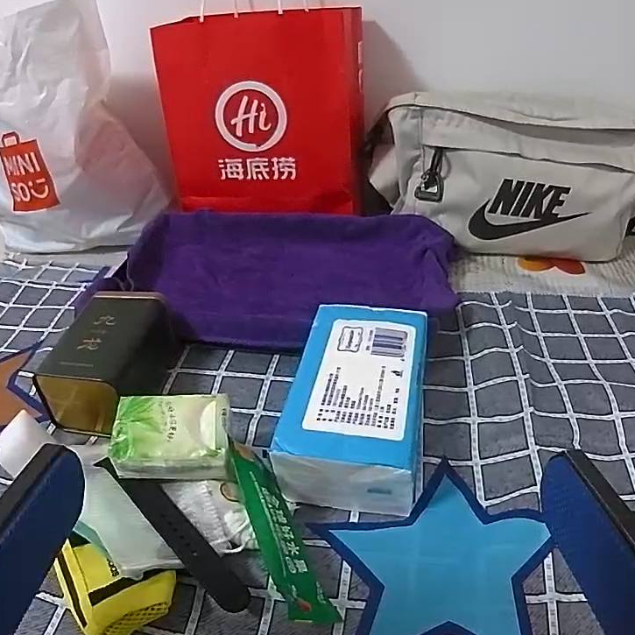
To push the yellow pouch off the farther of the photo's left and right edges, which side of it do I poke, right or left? left
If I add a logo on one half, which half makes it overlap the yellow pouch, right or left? left
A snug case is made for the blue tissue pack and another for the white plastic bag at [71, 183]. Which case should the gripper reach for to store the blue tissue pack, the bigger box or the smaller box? the smaller box
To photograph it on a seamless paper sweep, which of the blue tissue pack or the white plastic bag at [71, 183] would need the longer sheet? the white plastic bag
